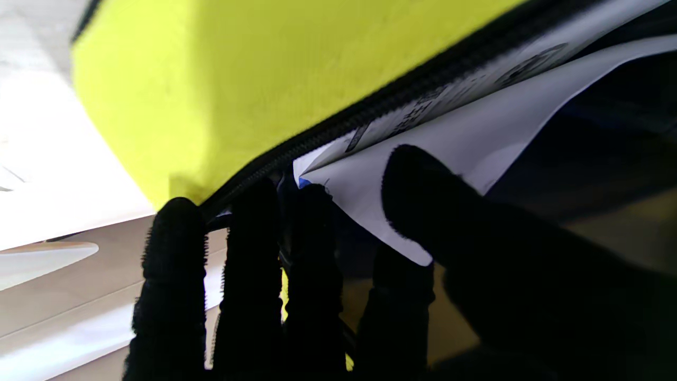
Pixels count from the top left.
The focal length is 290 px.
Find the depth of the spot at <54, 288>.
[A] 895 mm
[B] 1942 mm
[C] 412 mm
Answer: C
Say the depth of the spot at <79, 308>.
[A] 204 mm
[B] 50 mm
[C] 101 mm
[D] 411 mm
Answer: D
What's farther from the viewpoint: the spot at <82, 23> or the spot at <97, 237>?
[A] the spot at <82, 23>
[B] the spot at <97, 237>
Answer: B
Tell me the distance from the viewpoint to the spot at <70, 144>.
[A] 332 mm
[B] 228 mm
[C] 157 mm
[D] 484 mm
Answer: C
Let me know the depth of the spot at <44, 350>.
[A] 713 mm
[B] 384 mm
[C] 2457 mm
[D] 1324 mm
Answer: B
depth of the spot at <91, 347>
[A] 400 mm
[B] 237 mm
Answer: A
